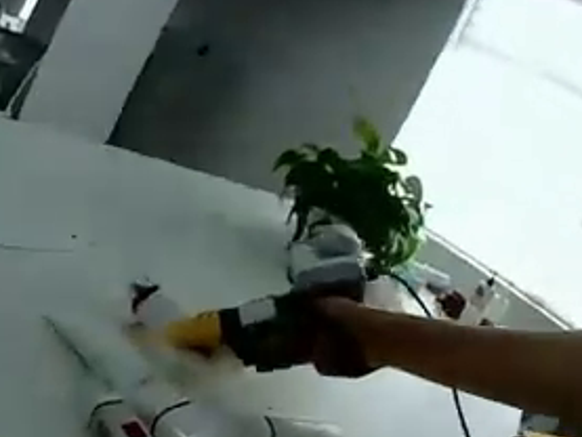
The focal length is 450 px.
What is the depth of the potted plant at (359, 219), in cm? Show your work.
True span ~ 33.1 cm
Opposite edges: (329, 147), (382, 271)
Span in the image = sqrt((382 - 329)**2 + (271 - 147)**2) = 135 px
Distance = focal length * true span / span in the image = 450 * 33.1 / 135 = 110.3 cm
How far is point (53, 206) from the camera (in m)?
0.610
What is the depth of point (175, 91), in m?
3.539
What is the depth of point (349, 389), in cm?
55.3
